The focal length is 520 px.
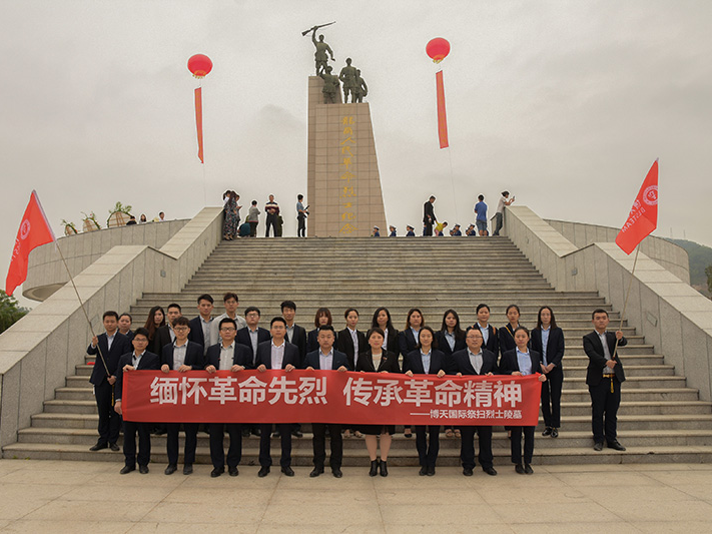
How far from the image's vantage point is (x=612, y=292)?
919 cm

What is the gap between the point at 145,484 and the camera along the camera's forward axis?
473cm

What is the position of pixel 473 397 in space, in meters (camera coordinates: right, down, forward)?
(1.20, 1.34, 5.33)

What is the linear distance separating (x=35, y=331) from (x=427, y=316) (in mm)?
6021

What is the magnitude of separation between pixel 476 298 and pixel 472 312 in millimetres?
671

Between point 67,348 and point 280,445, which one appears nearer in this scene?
point 280,445

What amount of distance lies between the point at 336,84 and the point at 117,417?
69.4ft

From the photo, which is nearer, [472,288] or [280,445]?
[280,445]

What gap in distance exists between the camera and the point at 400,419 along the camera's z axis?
5.26 m

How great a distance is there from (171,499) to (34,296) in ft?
78.5

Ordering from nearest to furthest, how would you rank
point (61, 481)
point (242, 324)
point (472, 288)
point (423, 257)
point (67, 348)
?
point (61, 481)
point (242, 324)
point (67, 348)
point (472, 288)
point (423, 257)

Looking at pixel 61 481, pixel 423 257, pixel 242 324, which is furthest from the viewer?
pixel 423 257

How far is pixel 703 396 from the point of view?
6.59 meters

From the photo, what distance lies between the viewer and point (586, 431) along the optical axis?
607 centimetres

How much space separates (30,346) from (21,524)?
3.02 meters

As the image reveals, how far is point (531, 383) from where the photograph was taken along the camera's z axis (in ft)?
17.7

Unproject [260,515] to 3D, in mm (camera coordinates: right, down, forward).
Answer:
(-744, 1939, 4010)

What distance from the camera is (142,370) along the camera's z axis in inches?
209

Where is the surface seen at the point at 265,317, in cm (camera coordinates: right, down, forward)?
(-155, 86, 883)

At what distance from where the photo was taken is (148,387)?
5273 mm

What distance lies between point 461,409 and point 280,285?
21.1 feet

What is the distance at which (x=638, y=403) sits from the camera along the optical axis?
6.49 meters

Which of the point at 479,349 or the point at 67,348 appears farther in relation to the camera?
the point at 67,348
